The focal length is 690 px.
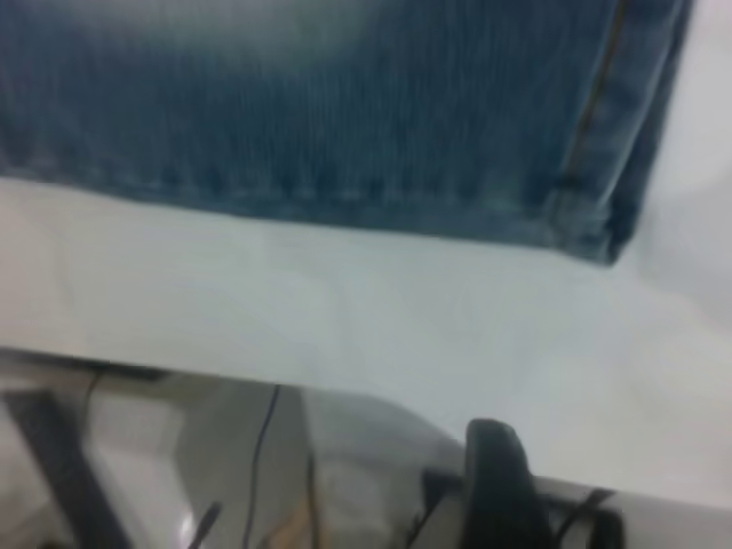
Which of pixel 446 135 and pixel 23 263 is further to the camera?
pixel 23 263

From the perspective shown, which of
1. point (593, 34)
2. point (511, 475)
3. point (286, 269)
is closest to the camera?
point (511, 475)

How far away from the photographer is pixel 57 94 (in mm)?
296

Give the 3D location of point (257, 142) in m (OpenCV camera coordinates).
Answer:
(-0.038, -0.051, 0.257)

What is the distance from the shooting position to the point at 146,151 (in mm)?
285

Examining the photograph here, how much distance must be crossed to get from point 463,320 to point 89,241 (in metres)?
0.191

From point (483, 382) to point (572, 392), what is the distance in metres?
0.032

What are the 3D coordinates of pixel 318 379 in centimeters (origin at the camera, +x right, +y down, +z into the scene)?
(-1.8, 4.2, 30.0)

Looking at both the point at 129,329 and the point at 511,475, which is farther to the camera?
the point at 129,329

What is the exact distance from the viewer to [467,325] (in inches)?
9.90

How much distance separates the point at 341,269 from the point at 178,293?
9.2 cm

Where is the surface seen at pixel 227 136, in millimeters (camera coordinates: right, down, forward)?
(-50, -54, 263)

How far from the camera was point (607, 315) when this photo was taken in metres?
0.224

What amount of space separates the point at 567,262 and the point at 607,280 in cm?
1.3

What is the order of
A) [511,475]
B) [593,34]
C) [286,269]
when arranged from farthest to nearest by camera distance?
[286,269], [593,34], [511,475]

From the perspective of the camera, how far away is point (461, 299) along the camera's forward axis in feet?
0.814

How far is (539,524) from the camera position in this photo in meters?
0.090

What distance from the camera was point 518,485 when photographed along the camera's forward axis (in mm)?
99

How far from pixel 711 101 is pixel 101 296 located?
281 millimetres

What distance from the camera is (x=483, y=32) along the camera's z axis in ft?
0.679

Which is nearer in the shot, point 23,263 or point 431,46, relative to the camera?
point 431,46

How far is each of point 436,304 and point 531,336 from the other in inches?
1.40

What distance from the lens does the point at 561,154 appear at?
208 mm
